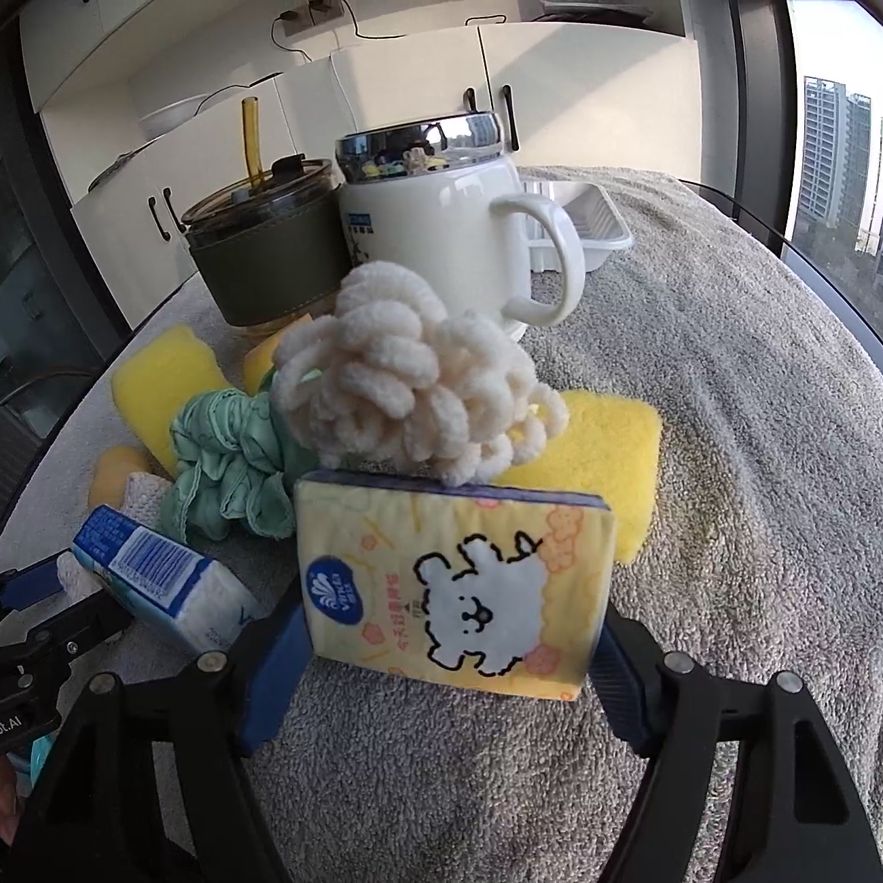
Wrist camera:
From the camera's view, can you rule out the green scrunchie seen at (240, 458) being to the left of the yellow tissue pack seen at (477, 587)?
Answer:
no
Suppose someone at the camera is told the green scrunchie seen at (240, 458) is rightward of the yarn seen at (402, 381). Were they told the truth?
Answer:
no
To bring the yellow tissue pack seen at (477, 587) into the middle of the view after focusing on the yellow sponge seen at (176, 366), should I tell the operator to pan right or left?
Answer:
right
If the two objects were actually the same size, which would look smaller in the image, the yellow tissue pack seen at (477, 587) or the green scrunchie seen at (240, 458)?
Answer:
the green scrunchie
